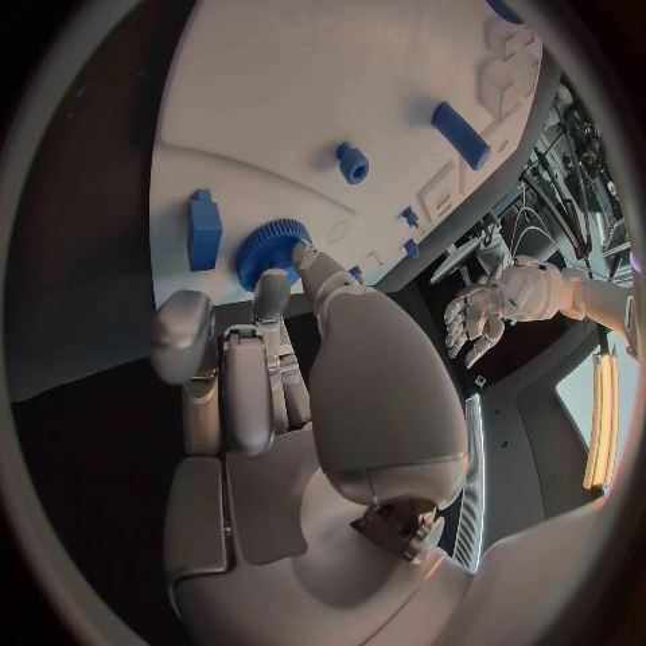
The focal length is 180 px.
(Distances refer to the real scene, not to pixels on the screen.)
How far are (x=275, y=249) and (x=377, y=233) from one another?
142mm

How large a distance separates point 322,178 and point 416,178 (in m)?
0.121

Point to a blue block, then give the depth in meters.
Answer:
(203, 228), 0.061 meters

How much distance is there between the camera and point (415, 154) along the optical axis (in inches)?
3.94

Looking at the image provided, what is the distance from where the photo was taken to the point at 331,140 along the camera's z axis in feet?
0.235

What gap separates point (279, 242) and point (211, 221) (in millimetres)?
59

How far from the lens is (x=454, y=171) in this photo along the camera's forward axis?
0.144 m

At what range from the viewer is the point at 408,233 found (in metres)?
0.253

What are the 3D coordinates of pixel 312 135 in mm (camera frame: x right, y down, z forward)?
(-2, -68, 66)

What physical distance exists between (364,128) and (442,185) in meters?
0.155

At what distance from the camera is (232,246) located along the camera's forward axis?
11.5cm

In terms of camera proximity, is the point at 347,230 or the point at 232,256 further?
the point at 347,230

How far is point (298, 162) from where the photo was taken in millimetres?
75

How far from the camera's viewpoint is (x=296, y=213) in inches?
4.76

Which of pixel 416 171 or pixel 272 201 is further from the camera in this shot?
pixel 416 171

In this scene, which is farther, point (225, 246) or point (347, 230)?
point (347, 230)

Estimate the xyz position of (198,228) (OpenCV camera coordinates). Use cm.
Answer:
(-4.8, -3.1, 6.0)

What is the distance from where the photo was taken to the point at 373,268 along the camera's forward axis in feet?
1.007
